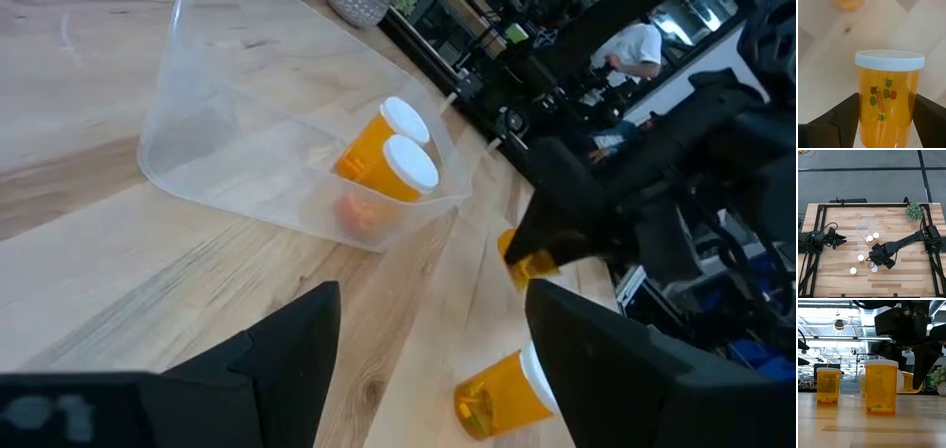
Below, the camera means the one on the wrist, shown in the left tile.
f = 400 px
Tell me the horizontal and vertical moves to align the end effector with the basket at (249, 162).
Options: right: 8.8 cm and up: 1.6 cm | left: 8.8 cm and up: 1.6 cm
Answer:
left: 8.8 cm and up: 1.6 cm
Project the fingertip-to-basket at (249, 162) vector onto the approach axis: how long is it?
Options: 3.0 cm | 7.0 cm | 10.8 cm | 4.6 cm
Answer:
10.8 cm
